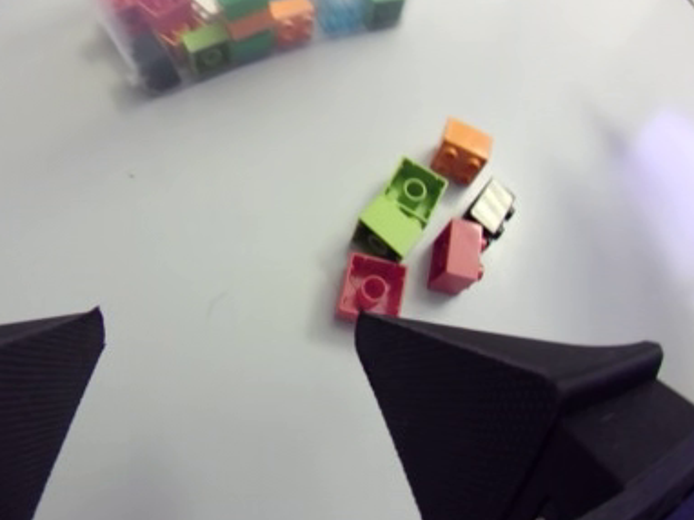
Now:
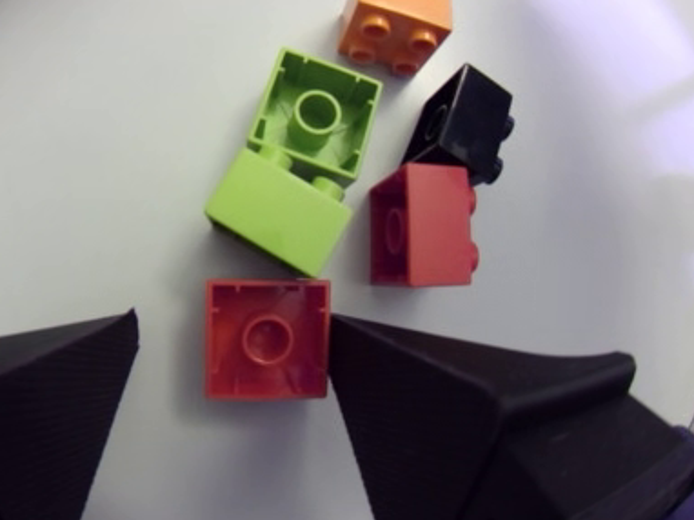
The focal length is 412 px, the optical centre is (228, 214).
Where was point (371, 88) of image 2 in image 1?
[442, 183]
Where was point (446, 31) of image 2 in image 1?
[485, 161]
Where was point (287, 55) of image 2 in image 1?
[405, 159]
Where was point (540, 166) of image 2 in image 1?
[538, 249]
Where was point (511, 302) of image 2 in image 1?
[508, 322]
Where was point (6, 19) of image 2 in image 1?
[243, 96]
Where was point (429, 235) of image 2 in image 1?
[458, 251]
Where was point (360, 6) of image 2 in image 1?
[444, 141]
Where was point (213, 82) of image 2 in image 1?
[362, 167]
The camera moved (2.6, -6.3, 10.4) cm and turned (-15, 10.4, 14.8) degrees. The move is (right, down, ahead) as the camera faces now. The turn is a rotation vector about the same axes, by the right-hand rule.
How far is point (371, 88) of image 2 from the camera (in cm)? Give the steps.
Same point in image 1: (442, 183)
Lens distortion: too large to triangulate
Depth by eye: about 11.2 cm
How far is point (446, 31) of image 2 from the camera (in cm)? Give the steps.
Same point in image 1: (485, 161)
Lens distortion: too large to triangulate
Depth by eye: about 10.5 cm
